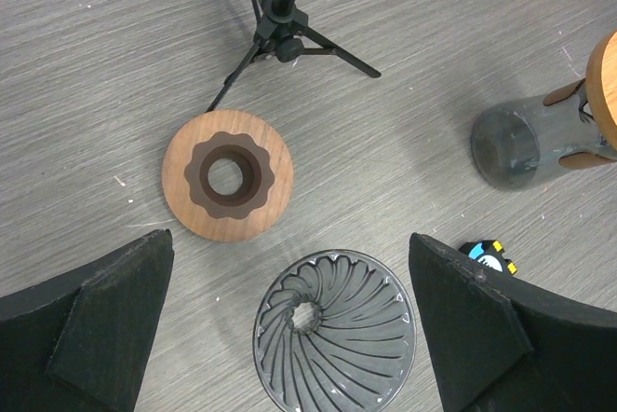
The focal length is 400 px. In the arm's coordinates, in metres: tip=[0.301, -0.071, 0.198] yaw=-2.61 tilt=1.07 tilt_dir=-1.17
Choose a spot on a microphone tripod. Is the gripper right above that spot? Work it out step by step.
Microphone tripod: at (280, 18)
Spot straight below the gripper: (238, 252)
Error right in the image: about 0.017 m
Error up in the image: about 0.162 m
Image right, in the arm's axes = (cos(yaw), sin(yaw)) = (cos(-2.61), sin(-2.61)) = (-0.862, -0.507)
Image up, in the arm's axes = (-sin(yaw), cos(yaw)) = (0.507, -0.862)
Move = error right * image right + error up * image up = 0.017 * (-0.862, -0.507) + 0.162 * (0.507, -0.862) = (0.067, -0.148) m
New position = tip + move = (0.301, -0.071) + (0.067, -0.148) = (0.368, -0.219) m
Length of the move = sqrt(0.067^2 + (-0.148)^2) = 0.162 m
Lined up (within 0.02 m)? 0.162 >= 0.02, so no
